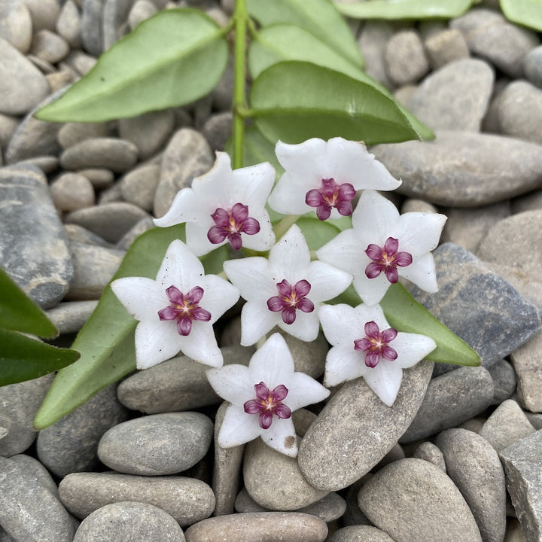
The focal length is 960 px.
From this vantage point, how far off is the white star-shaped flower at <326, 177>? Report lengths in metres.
about 0.135 m
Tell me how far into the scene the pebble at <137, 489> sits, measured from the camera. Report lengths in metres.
about 0.132 m
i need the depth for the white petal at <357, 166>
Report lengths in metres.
about 0.133 m
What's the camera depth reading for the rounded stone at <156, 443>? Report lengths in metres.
about 0.134 m
